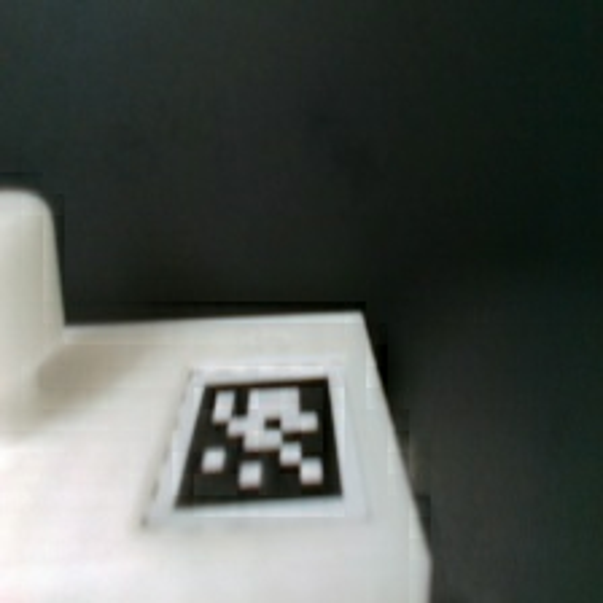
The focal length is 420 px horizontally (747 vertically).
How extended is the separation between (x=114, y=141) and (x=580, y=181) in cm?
9.4

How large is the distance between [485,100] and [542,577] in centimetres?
6.6

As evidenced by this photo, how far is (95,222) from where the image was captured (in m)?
0.09

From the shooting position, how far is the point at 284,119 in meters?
0.09

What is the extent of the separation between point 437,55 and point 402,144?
0.01 m

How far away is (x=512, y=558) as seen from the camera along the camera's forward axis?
0.334 feet

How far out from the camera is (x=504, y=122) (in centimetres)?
8.5

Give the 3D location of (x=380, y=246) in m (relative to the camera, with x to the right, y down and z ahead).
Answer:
(0.016, -0.006, 0.089)

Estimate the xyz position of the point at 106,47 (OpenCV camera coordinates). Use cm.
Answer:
(-3.9, -2.7, 8.3)

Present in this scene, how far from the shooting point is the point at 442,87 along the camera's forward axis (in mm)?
84

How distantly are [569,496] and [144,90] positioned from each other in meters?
0.11

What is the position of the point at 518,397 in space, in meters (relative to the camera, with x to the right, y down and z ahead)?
(0.047, 0.013, 0.095)

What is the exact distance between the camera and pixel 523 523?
0.10m

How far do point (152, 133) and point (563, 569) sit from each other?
0.11m

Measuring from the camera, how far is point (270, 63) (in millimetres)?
83

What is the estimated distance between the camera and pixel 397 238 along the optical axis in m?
0.09

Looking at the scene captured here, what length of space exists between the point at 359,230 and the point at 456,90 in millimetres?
24

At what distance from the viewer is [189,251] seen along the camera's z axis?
3.52 inches
